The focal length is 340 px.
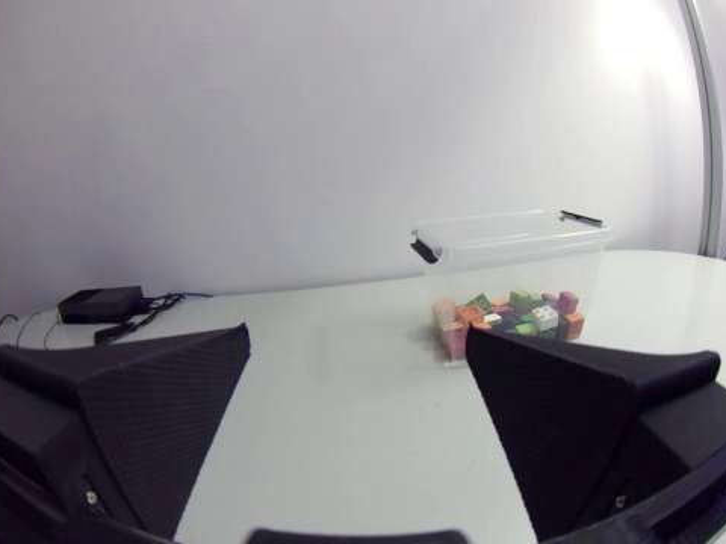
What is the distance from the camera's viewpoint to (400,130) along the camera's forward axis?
0.73m

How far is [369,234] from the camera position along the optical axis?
804 millimetres

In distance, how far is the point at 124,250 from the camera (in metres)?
0.76

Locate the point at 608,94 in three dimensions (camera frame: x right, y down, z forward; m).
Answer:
(0.743, -0.512, 0.726)

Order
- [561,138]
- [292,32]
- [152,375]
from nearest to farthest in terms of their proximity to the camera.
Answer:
[152,375]
[292,32]
[561,138]

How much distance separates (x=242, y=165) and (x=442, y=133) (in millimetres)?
473

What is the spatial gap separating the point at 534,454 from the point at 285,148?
76.5 cm

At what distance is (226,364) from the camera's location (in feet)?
0.31

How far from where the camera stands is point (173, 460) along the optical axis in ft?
0.21

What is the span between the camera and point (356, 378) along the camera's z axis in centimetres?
45.9

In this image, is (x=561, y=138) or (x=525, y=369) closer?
(x=525, y=369)

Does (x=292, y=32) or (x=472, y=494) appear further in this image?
(x=292, y=32)

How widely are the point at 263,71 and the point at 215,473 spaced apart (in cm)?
77.2

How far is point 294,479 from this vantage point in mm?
293

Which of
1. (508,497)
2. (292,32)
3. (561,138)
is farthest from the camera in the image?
(561,138)

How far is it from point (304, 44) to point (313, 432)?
0.77m

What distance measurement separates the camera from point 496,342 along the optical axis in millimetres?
94

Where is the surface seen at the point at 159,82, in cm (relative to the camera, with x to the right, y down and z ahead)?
(-50.4, -45.9, 64.0)

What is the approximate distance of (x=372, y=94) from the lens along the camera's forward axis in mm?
703

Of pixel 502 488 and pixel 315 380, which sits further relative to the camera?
pixel 315 380

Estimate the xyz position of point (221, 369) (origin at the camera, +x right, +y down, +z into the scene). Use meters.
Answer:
(-0.040, 0.029, 0.090)

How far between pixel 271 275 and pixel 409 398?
0.52m

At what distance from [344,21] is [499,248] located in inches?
25.33
